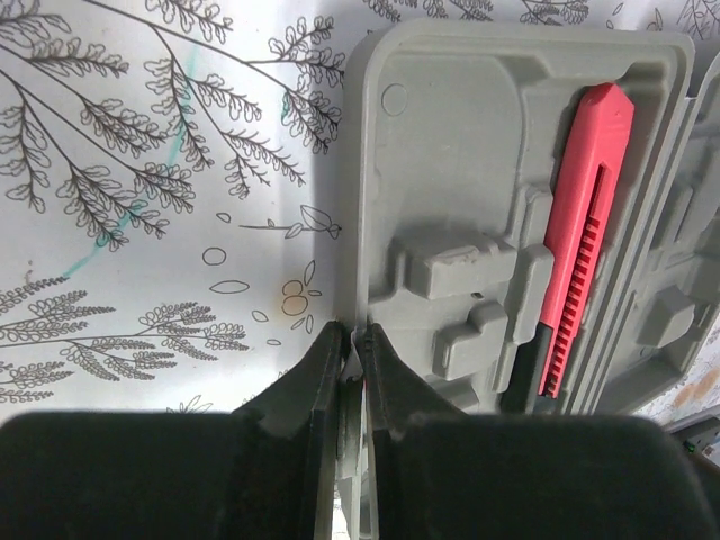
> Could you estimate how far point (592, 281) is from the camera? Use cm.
18.0 cm
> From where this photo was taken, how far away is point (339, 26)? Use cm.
11.2 cm
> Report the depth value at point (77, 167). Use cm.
9.9 cm
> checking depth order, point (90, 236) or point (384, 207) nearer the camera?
point (90, 236)
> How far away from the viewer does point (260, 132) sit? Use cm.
11.5 cm
